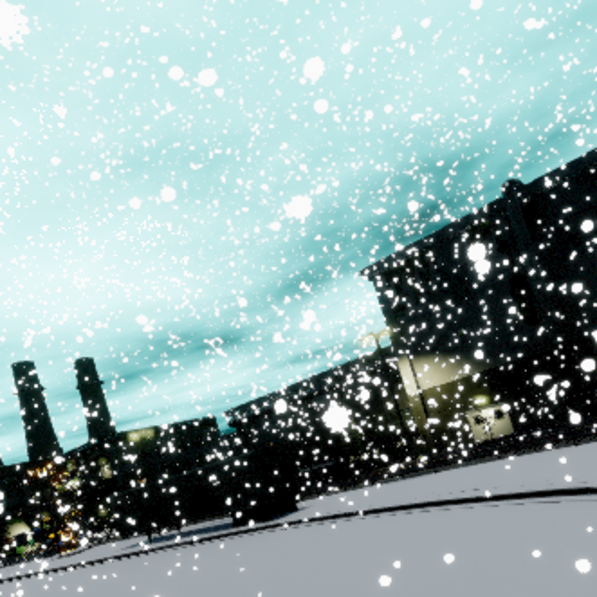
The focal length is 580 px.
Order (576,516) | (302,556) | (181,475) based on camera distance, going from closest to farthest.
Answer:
1. (576,516)
2. (302,556)
3. (181,475)

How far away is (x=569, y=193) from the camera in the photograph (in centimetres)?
3918

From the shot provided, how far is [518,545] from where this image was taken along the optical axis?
11.2m

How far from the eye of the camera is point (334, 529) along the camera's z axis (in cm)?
2047

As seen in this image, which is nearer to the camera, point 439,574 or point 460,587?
point 460,587

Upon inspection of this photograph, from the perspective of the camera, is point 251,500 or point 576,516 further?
point 251,500

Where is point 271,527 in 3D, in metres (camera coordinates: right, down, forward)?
(-1.28, 10.99, 25.88)

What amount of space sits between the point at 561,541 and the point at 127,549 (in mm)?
31809

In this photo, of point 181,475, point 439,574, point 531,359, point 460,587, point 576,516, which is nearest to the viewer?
point 460,587

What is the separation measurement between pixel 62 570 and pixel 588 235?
133 ft

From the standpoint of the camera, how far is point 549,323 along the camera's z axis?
37.4 m

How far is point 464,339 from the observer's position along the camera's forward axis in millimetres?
42909

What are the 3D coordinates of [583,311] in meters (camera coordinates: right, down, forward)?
(18.47, 1.19, 38.01)

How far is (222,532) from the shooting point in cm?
2810

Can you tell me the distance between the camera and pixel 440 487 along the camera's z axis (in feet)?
71.2

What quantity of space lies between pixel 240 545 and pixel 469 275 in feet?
90.0

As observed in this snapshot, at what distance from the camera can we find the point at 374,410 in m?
49.4

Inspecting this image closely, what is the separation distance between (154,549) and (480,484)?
20015mm

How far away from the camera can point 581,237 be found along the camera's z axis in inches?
1520

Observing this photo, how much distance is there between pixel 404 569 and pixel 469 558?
57.4 inches

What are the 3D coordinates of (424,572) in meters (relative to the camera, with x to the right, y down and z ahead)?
(2.62, 5.71, 11.12)

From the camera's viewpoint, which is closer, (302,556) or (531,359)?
(302,556)

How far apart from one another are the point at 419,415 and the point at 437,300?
29.4 feet
